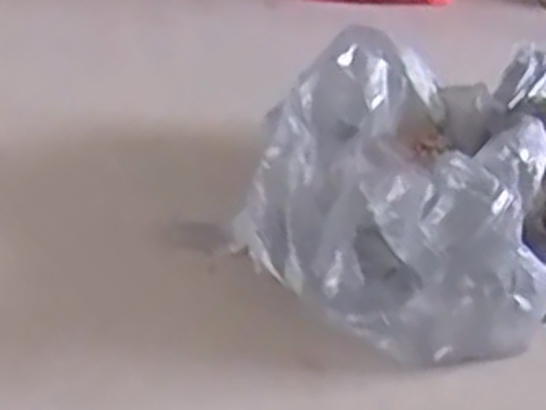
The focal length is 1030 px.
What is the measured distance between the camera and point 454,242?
121.5cm

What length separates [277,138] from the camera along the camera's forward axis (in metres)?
1.521

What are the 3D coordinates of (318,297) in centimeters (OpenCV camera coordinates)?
(5.7, 11.7, 131.0)

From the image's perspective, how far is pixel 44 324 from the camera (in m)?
1.628

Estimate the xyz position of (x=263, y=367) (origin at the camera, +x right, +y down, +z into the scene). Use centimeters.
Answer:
(-1.3, 21.3, 135.3)

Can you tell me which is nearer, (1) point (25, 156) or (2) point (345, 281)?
(2) point (345, 281)

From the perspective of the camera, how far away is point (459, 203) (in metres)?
1.227

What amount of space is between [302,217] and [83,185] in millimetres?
499

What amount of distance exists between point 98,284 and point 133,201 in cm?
14.9

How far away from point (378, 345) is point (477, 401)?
156 mm

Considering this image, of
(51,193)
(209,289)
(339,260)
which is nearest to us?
(339,260)

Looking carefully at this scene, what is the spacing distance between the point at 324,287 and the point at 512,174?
0.951ft

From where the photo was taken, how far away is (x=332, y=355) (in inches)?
51.09

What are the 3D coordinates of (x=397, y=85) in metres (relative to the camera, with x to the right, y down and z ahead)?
(0.191, -0.183, 1.584)

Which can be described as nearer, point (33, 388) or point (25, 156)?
point (33, 388)

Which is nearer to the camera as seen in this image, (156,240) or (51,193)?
(156,240)

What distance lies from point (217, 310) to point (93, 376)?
21.3cm

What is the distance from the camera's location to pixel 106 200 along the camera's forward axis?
5.613 ft

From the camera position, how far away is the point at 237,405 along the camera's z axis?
52.99 inches

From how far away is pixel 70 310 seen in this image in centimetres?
160.8

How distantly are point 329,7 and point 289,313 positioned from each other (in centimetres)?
135.2

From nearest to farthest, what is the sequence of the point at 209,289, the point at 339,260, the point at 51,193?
the point at 339,260 → the point at 209,289 → the point at 51,193

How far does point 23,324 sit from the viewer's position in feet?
5.565
